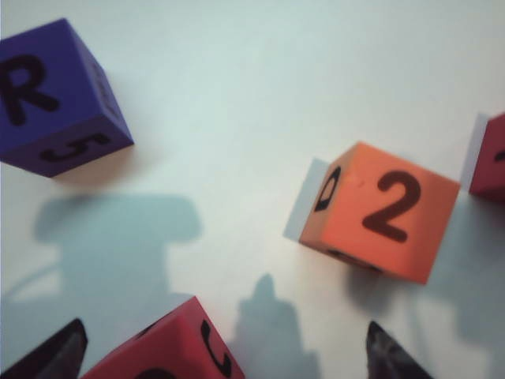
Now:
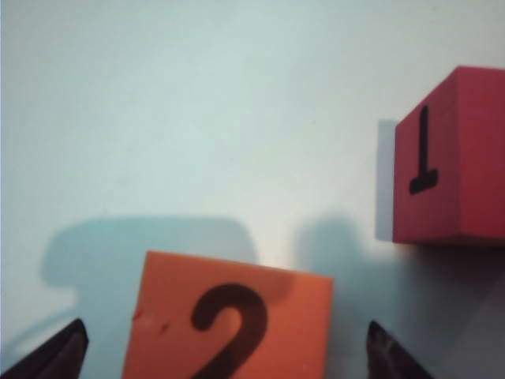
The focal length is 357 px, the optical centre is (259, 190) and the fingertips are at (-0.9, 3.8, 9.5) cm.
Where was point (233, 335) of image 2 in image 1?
[398, 199]
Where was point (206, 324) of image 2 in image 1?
[385, 189]
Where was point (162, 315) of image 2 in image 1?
[362, 177]
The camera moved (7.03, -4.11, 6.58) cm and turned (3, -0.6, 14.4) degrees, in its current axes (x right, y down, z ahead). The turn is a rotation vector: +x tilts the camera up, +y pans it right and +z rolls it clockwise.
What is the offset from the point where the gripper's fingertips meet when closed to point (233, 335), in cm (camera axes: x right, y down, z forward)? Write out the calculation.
In image 1: (398, 199)
Lens distortion: small
With the camera's turn undone = (398, 199) rotated by (-3, 0.6, -14.4) degrees = (403, 182)
Disparity in x = 403 - 233 = 170 px
Pixels from centre = 403 - 259 = 144 px
Depth = (focal length · move right - pixels from centre · move ahead) / disparity = (357 · 7.03 - 144 · 6.58) / 170 = (2509.71 - 947.52) / 170 = 1562.19 / 170 = 9.2 cm
Right of the camera = (x - centre x) · depth / focal length = (233 - 259) · 9.2 / 357 = -0.7 cm
Down from the camera = (y - centre y) · depth / focal length = (335 - 190) · 9.2 / 357 = 3.7 cm
From the fingertips = (right, down, depth) - fingertips = (-0.7, 3.7, 9.2) - (-0.9, 3.8, 9.5) = (0.2, -0.1, -0.3) cm
Would the fingertips close on that exact spot? yes
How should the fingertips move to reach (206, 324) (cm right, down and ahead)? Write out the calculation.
In image 1: (385, 189)
Lens distortion: small
With the camera's turn undone = (385, 189) rotated by (-3, 0.6, -14.4) degrees = (387, 176)
Disparity in x = 387 - 206 = 181 px
Pixels from centre = 387 - 259 = 128 px
Depth = (focal length · move right - pixels from centre · move ahead) / disparity = (357 · 7.03 - 128 · 6.58) / 181 = (2509.71 - 842.24) / 181 = 1667.47 / 181 = 9.2 cm
Right of the camera = (x - centre x) · depth / focal length = (206 - 259) · 9.2 / 357 = -1.4 cm
Down from the camera = (y - centre y) · depth / focal length = (324 - 190) · 9.2 / 357 = 3.5 cm
From the fingertips = (right, down, depth) - fingertips = (-1.4, 3.5, 9.2) - (-0.9, 3.8, 9.5) = (-0.5, -0.3, -0.3) cm
Would the fingertips close on that exact spot? yes
